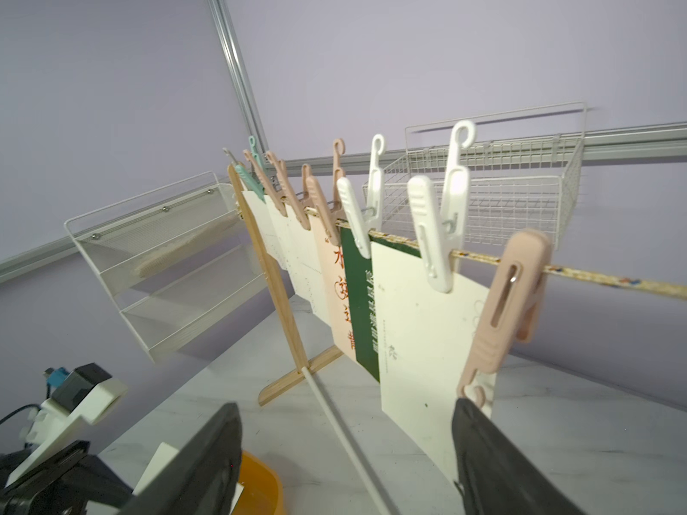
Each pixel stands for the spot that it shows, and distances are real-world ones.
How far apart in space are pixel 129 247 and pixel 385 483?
2.163 feet

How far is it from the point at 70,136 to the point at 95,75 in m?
0.126

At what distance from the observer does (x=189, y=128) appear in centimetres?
70.9

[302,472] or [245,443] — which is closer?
[302,472]

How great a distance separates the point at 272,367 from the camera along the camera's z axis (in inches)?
28.31

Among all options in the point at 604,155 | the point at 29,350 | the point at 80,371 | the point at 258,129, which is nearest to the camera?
the point at 80,371

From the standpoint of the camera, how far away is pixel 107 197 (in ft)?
1.996

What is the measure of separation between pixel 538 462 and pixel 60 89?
3.315 ft

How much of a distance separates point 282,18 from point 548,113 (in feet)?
1.814

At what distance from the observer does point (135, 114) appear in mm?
624

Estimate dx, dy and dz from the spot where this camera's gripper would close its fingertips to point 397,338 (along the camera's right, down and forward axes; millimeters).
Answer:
(38, 5, 109)

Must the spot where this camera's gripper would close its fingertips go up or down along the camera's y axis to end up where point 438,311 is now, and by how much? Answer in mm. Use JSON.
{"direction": "up", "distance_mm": 21}

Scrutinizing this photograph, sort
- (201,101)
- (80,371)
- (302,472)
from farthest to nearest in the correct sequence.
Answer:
(201,101) → (302,472) → (80,371)

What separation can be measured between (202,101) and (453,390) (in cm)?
82.2

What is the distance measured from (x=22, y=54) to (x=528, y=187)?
886 mm

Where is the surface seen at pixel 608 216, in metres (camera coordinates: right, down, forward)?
(0.384, -0.055, 0.418)

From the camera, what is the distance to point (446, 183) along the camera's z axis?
0.473 feet

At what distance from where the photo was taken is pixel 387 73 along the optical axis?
52.3 cm

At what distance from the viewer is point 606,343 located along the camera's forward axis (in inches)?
19.62

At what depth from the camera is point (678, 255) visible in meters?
0.389

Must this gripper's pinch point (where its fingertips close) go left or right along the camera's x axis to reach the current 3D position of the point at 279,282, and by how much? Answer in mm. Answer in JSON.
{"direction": "left", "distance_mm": 121}

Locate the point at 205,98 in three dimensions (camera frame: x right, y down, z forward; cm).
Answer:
(-35.1, -37.8, 72.6)

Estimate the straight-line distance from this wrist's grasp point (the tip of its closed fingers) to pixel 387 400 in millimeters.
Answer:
166

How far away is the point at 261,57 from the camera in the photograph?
0.700 meters

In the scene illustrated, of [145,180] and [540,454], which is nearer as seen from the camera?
[540,454]

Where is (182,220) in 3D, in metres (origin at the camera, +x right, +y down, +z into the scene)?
(-0.392, -0.084, 0.700)

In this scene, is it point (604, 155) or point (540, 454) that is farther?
point (540, 454)
